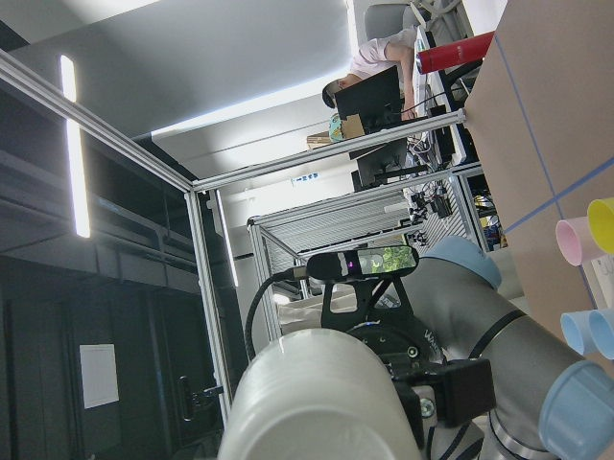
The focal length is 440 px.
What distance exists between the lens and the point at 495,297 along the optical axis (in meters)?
0.403

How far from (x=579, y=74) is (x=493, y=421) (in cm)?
59.7

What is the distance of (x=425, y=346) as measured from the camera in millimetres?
352

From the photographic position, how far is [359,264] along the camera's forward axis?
0.342m

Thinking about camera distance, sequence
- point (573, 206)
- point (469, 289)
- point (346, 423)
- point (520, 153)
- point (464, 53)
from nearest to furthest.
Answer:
point (346, 423) < point (469, 289) < point (573, 206) < point (520, 153) < point (464, 53)

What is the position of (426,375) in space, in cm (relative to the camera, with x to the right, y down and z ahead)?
(6.3, 7.9, 23.8)

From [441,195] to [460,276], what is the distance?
1.787 m

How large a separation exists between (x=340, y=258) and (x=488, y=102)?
984 mm

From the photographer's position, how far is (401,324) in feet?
1.144

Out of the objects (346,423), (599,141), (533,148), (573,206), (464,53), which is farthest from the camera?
(464,53)

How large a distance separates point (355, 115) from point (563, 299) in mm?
1464

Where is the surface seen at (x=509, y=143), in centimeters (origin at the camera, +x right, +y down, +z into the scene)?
(48.9, -20.7, 107.5)

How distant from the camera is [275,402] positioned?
0.589 feet

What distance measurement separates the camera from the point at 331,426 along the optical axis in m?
0.174

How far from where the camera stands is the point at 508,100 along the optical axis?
3.335ft

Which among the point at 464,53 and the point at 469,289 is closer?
the point at 469,289

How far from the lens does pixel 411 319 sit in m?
0.351

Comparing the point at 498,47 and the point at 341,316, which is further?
the point at 498,47

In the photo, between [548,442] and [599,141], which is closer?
[548,442]

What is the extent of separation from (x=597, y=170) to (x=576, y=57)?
0.187 metres

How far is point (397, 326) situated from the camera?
0.347 metres

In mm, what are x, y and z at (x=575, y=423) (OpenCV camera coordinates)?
(189, 138, 312)

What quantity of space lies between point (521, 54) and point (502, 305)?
0.711 metres
